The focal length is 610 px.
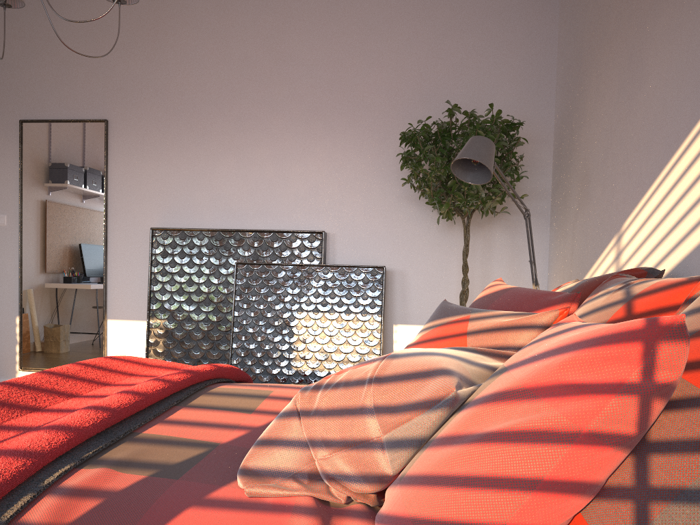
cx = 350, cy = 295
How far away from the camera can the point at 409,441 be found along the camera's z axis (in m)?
1.12

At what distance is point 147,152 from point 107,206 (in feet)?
1.63

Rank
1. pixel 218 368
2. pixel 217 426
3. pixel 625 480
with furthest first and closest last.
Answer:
pixel 218 368
pixel 217 426
pixel 625 480

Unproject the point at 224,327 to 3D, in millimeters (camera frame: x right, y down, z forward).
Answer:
(-871, 217, 4202)

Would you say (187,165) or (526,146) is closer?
(526,146)

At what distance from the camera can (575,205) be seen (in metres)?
3.31

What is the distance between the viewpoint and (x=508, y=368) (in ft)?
3.47

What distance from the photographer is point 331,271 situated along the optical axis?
13.2ft

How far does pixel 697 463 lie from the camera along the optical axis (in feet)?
2.64

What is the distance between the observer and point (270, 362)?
159 inches

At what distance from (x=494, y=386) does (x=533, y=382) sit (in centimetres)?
11

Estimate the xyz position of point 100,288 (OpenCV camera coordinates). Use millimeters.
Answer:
(-1820, -56, 4421)

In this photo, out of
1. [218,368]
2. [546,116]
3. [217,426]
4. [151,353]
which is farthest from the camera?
[151,353]

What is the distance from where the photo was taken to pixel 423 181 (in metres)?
3.55

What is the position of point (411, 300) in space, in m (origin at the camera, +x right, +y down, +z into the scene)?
(0.42, 0.03, 4.14)

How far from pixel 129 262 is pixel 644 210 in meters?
3.45

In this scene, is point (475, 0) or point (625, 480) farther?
point (475, 0)

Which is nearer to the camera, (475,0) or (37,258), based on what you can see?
(475,0)

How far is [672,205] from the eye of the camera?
1.97m

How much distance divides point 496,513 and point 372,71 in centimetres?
372

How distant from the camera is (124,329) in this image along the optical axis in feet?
14.5

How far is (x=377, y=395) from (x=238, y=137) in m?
3.41

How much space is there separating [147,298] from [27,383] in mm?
2680
